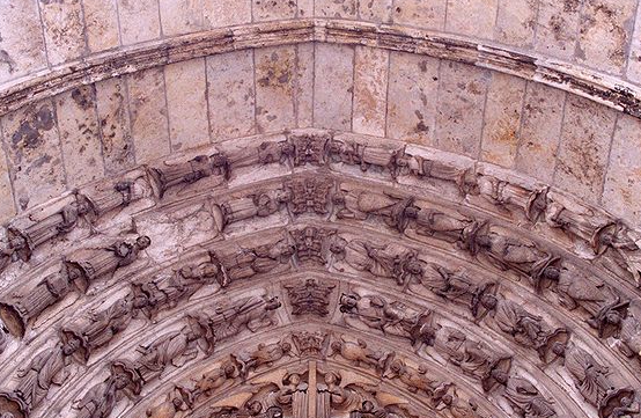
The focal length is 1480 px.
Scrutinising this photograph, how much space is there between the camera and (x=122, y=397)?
1061cm

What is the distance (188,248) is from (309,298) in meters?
1.01

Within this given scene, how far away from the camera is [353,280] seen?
11425mm

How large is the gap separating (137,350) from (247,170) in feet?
5.68

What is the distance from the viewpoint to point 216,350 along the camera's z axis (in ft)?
36.5

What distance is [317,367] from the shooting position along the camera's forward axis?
11.3 meters

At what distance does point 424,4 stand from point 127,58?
7.37ft

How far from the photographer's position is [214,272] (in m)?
11.2

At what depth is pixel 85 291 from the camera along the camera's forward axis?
1064cm

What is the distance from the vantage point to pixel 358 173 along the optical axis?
37.8 ft

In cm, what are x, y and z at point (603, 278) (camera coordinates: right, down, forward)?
(201, 49, 1050)

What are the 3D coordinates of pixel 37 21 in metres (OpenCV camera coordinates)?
(-1.99, -1.32, 10.37)

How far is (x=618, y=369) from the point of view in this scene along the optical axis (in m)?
10.1

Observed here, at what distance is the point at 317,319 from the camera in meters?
11.4

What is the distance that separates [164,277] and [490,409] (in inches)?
102

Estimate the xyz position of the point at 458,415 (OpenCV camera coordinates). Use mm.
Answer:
(1003, 1494, 10740)

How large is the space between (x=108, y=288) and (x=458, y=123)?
290 centimetres

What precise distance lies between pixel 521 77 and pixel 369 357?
7.83 ft
